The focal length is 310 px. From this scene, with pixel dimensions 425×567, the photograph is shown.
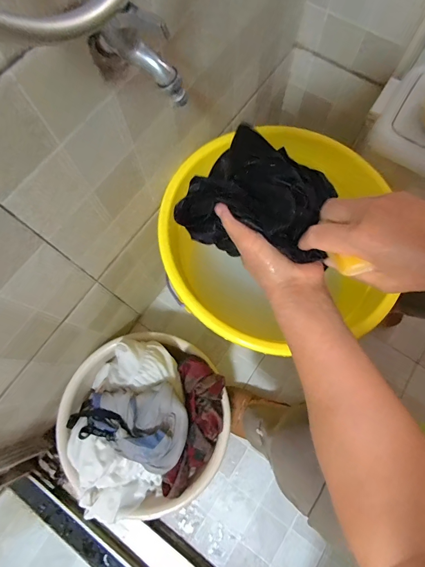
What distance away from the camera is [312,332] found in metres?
0.271

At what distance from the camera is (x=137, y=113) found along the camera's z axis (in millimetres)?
351

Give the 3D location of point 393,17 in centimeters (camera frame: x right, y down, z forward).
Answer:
(28.9, -42.3, 50.0)

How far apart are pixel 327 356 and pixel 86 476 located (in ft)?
1.536

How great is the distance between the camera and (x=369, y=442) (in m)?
0.229

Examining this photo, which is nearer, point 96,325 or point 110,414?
point 110,414

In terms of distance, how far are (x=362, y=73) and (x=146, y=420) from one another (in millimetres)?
739

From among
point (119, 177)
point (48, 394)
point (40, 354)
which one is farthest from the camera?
point (48, 394)

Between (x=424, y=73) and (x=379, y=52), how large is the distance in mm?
85

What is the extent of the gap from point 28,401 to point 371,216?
1.905ft

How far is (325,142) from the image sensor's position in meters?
0.512

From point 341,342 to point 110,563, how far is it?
663 mm

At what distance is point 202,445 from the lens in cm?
56.6

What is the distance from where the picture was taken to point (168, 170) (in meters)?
0.482

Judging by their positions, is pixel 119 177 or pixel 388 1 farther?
pixel 388 1

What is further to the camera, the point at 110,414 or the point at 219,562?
the point at 219,562

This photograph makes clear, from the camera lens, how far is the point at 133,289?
0.639m

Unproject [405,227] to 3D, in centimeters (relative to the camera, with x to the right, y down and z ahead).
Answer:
(14.1, -4.1, 22.9)

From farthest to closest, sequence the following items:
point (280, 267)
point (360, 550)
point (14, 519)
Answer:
point (14, 519) > point (280, 267) > point (360, 550)

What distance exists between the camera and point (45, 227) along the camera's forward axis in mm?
335

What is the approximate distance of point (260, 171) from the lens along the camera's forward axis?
333 millimetres

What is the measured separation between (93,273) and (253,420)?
0.319 m

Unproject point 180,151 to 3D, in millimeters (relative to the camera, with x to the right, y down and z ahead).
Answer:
(-49, -200, 476)
